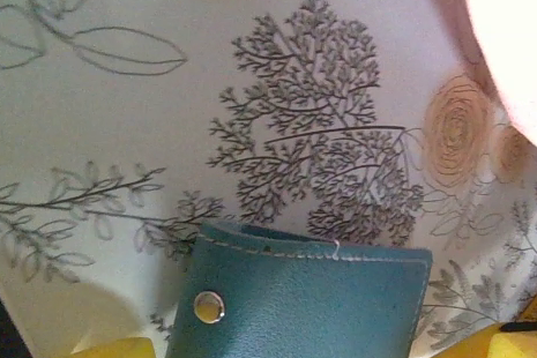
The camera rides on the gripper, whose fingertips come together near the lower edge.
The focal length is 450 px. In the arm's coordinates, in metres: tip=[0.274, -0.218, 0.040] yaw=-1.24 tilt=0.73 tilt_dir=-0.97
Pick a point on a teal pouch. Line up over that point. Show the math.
Teal pouch: at (291, 340)
Where the gripper would land: (298, 338)
Offset right in the image ≈ -0.002 m
Offset up in the image ≈ 0.000 m
Image right, in the arm's axes = (cos(yaw), sin(yaw)) = (cos(-1.24), sin(-1.24)) = (0.325, -0.946)
Image up, in the arm's axes = (-sin(yaw), cos(yaw)) = (0.946, 0.325)
Move = offset right * image right + offset up * image up = -0.002 * (0.325, -0.946) + 0.000 * (0.946, 0.325) = (-0.001, 0.002) m
New position = tip + move = (0.274, -0.218) + (-0.001, 0.002) = (0.273, -0.216) m
Length of the move = sqrt((-0.001)^2 + 0.002^2) = 0.002 m
Lined up already (within 0.02 m)? 0.002 < 0.02, so yes
